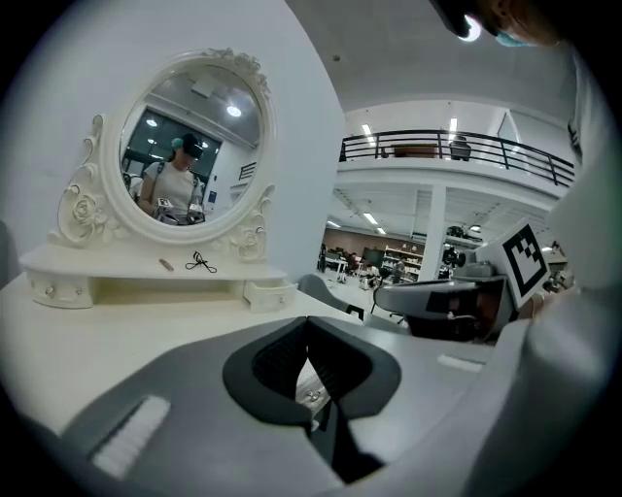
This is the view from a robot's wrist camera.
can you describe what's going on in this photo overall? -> a gripper with black fingers is in front of a cream vanity table that has an ornate oval mirror and a couple of small items on it. the mirror reflects a person in a dark cap and a light top. behind it on the right is a big open room with a railed upper level, ceiling lights and some chairs.
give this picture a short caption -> gripper facing an ornate vanity mirror
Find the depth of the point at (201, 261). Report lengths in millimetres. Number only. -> 370
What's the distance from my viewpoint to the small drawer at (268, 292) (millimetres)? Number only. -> 394
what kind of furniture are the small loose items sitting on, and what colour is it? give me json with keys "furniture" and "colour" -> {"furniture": "vanity table", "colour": "cream white"}
